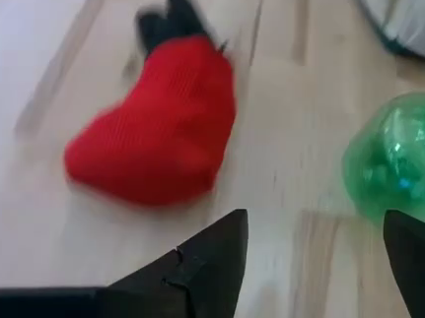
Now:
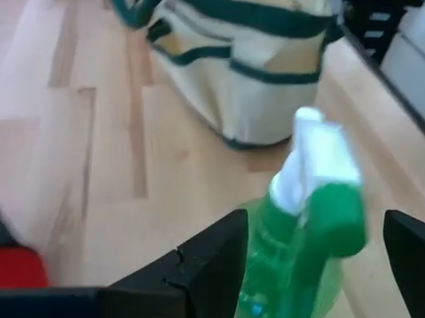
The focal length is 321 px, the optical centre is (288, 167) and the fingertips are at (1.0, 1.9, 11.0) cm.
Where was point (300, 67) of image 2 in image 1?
out of view
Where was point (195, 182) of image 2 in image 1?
[348, 68]
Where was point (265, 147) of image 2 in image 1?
[420, 59]
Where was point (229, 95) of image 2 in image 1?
out of view
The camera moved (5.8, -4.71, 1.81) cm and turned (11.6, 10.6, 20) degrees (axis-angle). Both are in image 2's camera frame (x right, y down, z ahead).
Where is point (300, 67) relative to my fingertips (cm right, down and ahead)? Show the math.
Same point in image 1: out of view, so can't triangulate
Depth by eye ≈ 23.4 cm
Right of the camera = (x - centre x) × depth / focal length = (300 - 288) × 23.4 / 321 = 0.9 cm
Down from the camera = (y - centre y) × depth / focal length = (67 - 167) × 23.4 / 321 = -7.3 cm
Offset = (right, down, depth) - fingertips = (0.9, -7.3, 23.4) - (1.0, 1.9, 11.0) = (-0.1, -9.2, 12.4) cm
Between the fingers? no
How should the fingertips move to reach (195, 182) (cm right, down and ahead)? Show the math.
Same point in image 1: (348, 68)
Lens distortion: small
With the camera's turn undone = (348, 68) rotated by (-11.6, -10.6, -20) degrees = (263, 132)
Shift in x = 263 - 195 = 68 px
Pixels from centre = 263 - 288 = -25 px
Depth = (focal length × move right - pixels from centre × move ahead) / shift = (321 × 5.8 - (-25) × 1.81) / 68 = (1861.8 - (-45.25)) / 68 = 1907.05 / 68 = 28.0 cm
Right of the camera = (x - centre x) × depth / focal length = (195 - 288) × 28.0 / 321 = -8.1 cm
Down from the camera = (y - centre y) × depth / focal length = (182 - 167) × 28.0 / 321 = 1.3 cm
Offset = (right, down, depth) - fingertips = (-8.1, 1.3, 28.0) - (1.0, 1.9, 11.0) = (-9.1, -0.6, 17.0) cm
Between the fingers? no
